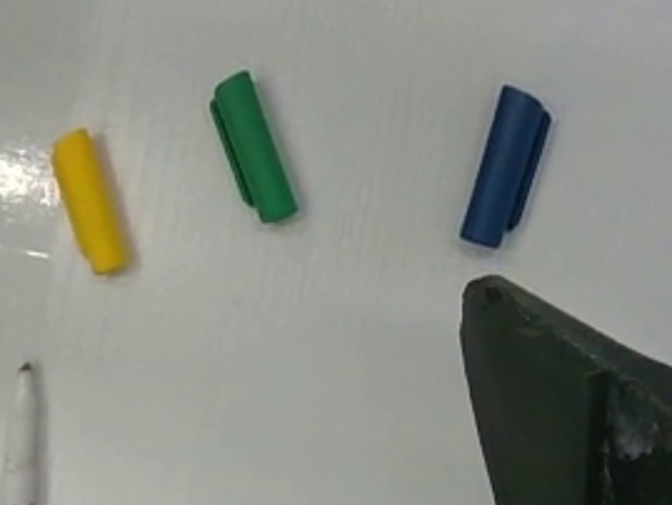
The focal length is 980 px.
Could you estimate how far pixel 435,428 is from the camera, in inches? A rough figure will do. Roughly 11 in from the viewpoint.
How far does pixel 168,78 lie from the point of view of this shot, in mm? It's about 281 mm away.
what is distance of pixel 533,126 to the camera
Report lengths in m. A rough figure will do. 0.26 m, roughly.
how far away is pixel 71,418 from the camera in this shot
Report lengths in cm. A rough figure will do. That's 28 cm.
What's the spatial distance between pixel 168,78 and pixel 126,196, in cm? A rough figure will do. That's roughly 4 cm.
